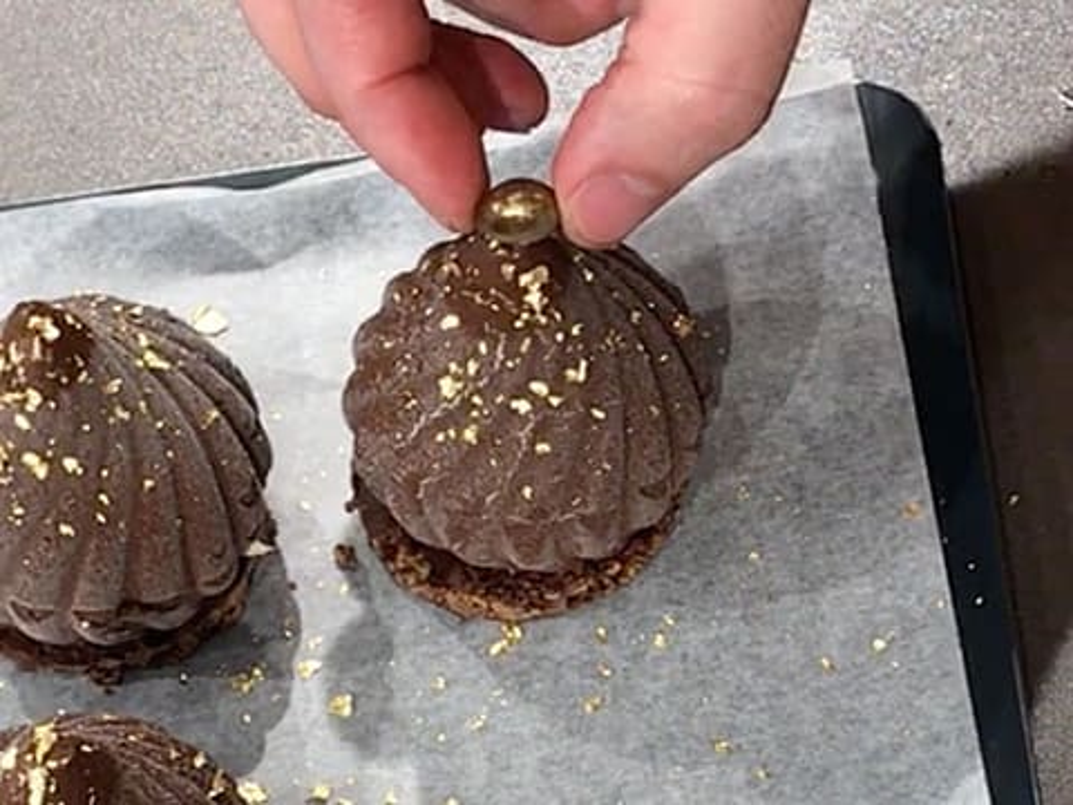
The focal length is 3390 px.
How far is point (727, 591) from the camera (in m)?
0.56
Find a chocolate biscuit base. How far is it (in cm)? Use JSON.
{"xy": [497, 582], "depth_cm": 56.2}
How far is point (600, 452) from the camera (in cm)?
53.5
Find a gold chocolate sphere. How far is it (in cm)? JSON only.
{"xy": [517, 213], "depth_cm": 50.5}
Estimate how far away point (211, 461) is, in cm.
54.3
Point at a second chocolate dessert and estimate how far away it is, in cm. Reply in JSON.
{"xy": [524, 414], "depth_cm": 53.1}
